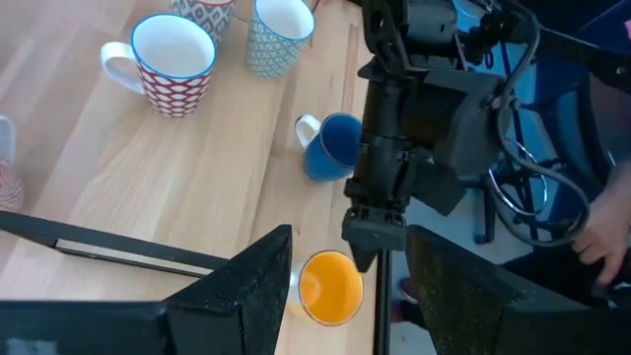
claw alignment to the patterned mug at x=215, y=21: 0.146 m left, then 0.110 m up
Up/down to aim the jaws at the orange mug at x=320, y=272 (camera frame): down
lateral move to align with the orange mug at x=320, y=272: 0.008 m left
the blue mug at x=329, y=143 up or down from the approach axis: down
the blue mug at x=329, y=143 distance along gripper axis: 0.381 m
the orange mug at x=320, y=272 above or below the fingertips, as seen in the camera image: below
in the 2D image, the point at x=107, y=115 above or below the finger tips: above
